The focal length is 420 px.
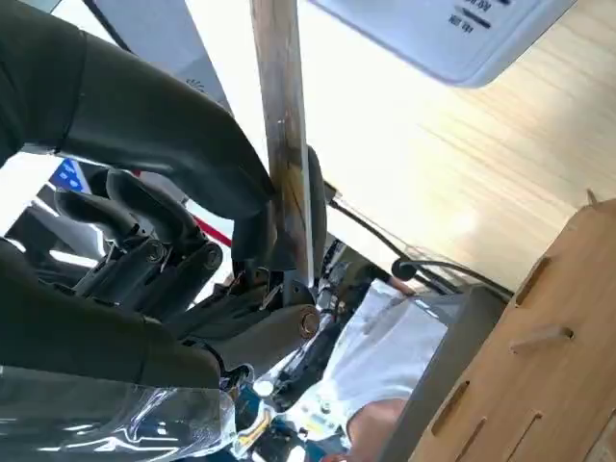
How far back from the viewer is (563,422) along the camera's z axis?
0.116 m

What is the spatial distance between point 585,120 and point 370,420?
874mm

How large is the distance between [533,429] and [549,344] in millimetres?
32

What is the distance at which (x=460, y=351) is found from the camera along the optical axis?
335mm

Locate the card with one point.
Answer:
(285, 135)

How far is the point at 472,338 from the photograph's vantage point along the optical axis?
342 mm

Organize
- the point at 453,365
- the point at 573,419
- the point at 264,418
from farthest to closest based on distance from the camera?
the point at 264,418
the point at 453,365
the point at 573,419

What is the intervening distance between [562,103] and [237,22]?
0.176 m

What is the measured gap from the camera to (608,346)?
0.120 meters

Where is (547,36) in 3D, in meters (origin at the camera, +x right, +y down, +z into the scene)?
(0.069, -0.056, 0.125)

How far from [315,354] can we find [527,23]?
205.2 centimetres

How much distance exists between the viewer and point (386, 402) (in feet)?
2.970

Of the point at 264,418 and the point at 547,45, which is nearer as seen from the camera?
the point at 547,45

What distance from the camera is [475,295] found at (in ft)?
1.188

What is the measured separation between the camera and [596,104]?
0.445 ft

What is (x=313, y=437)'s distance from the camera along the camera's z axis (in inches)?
78.83

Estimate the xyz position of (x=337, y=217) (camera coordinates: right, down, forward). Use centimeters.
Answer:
(3.1, -1.5, 45.6)
